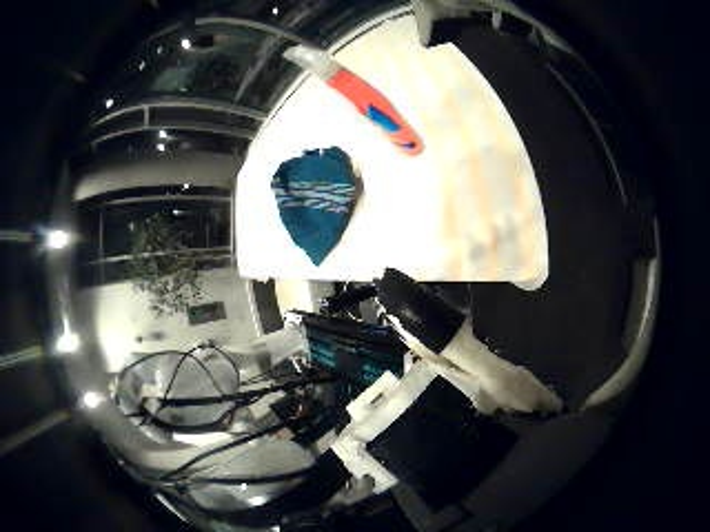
<question>In three-dimensional space, how far apart are the dark blue cloth at (311,200) and the spot at (487,162)?
1) 2.4 feet
2) 0.7 feet
3) 0.4 feet
4) 1.3 feet</question>
<answer>4</answer>
<question>Which of the two, the white table at (478,189) or the dark blue cloth at (311,200), is further from the camera?
1) the white table
2) the dark blue cloth</question>
<answer>2</answer>
<question>The spot at (203,233) vs the spot at (487,162), which is nearer the lens?
1) the spot at (487,162)
2) the spot at (203,233)</question>
<answer>1</answer>
<question>Give the depth of the spot at (449,224) relative to the camera.
1) 0.4 feet
2) 0.8 feet
3) 0.1 feet
4) 0.2 feet</question>
<answer>2</answer>
<question>Work out how far the spot at (216,196) is from the camera's viewpoint.
1) 11.8 feet
2) 7.8 feet
3) 26.9 feet
4) 17.8 feet</question>
<answer>2</answer>
<question>Range to the spot at (216,318)?
1) 12.1 feet
2) 7.3 feet</question>
<answer>2</answer>
<question>Give the depth of the spot at (227,318) relative to the camera.
1) 28.2 feet
2) 11.9 feet
3) 18.3 feet
4) 7.8 feet</question>
<answer>4</answer>
